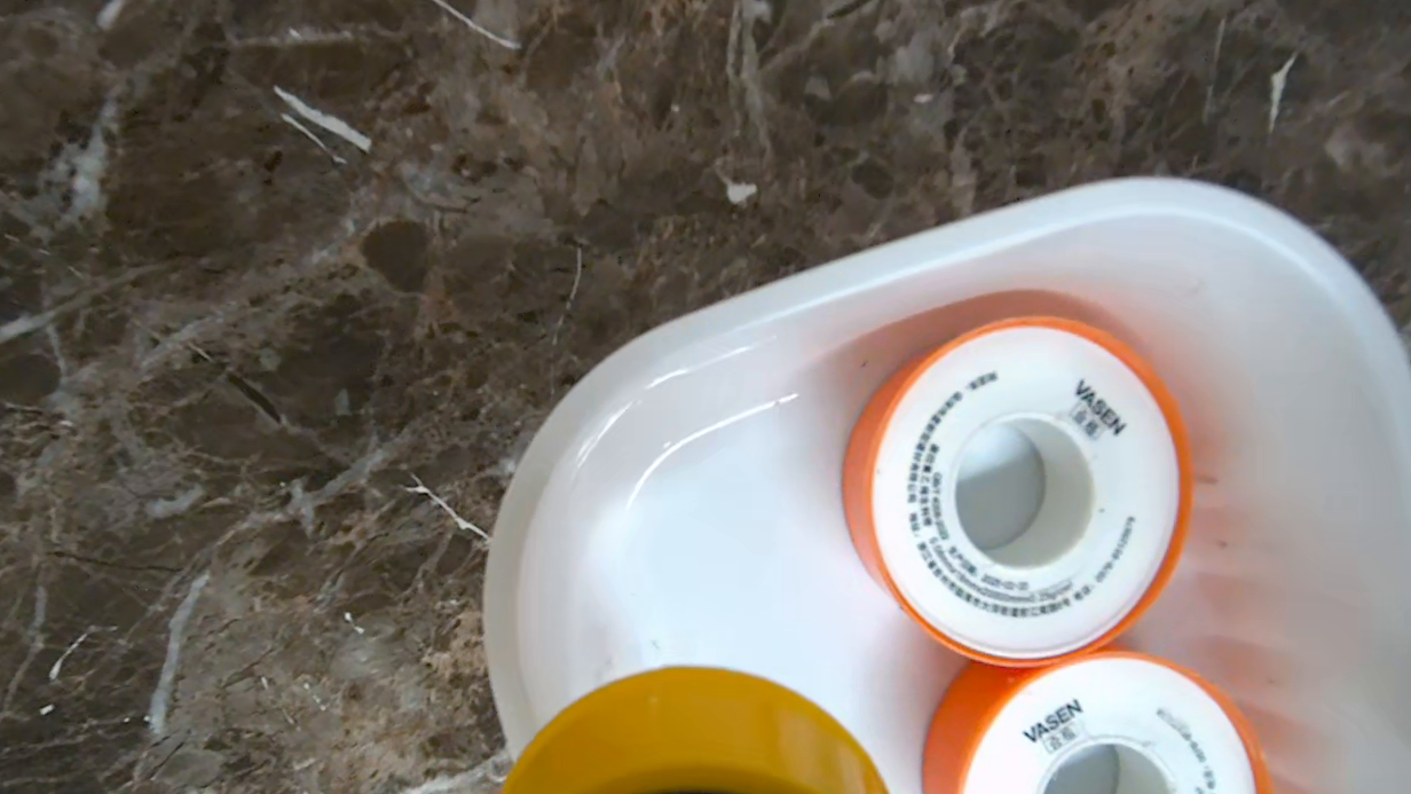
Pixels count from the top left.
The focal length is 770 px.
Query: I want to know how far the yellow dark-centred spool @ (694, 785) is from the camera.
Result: About 78mm from the camera.
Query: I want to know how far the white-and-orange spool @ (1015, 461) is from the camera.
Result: About 175mm from the camera.
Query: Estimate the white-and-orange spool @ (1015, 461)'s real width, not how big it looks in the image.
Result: Around 72mm, I'd say.
